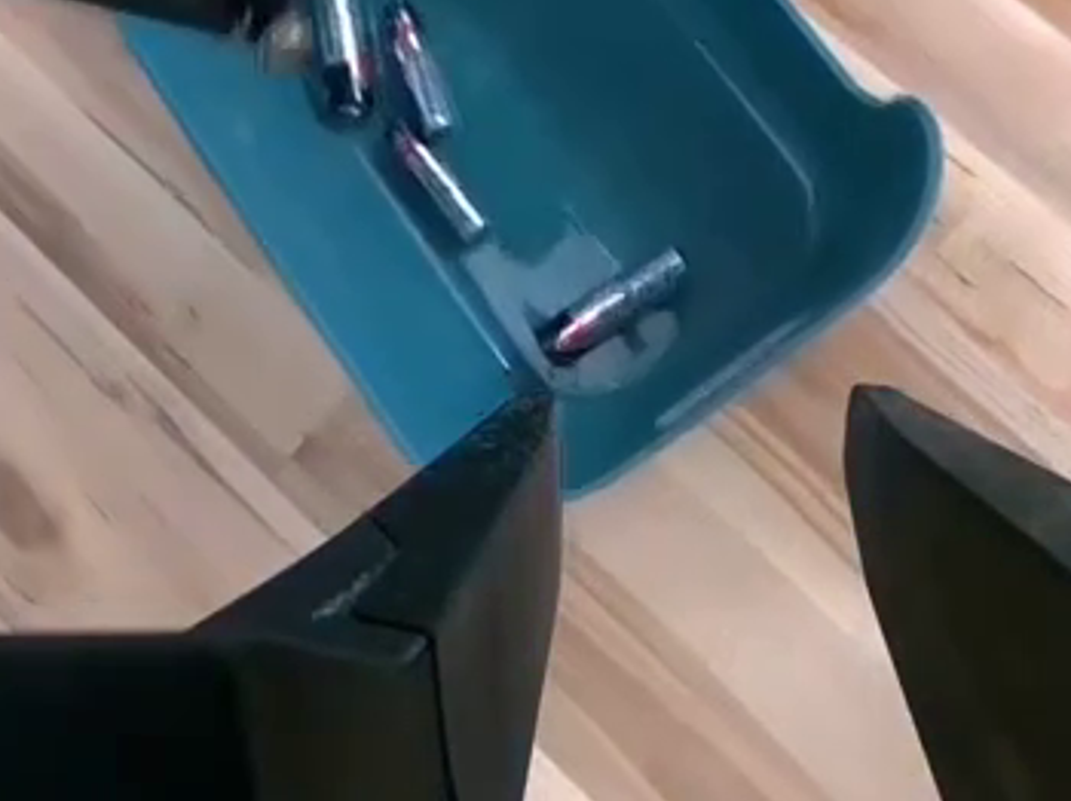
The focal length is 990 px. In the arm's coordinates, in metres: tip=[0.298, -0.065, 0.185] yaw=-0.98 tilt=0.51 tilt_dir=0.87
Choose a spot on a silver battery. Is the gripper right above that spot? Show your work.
Silver battery: pixel (638, 291)
Going straight down, the gripper lands at: (764, 408)
Gap right in the picture ≈ -0.038 m
Gap up in the picture ≈ 0.035 m
Picture right, in the arm's axes = (cos(yaw), sin(yaw)) = (cos(-0.98), sin(-0.98)) = (0.557, -0.830)
Picture up, in the arm's axes = (-sin(yaw), cos(yaw)) = (0.830, 0.557)
Move = gap right * picture right + gap up * picture up = -0.038 * (0.557, -0.830) + 0.035 * (0.830, 0.557) = (0.008, 0.051) m
New position = tip + move = (0.298, -0.065) + (0.008, 0.051) = (0.306, -0.014) m
Length of the move = sqrt(0.008^2 + 0.051^2) = 0.052 m
Lined up (within 0.02 m)? 0.052 >= 0.02, so no
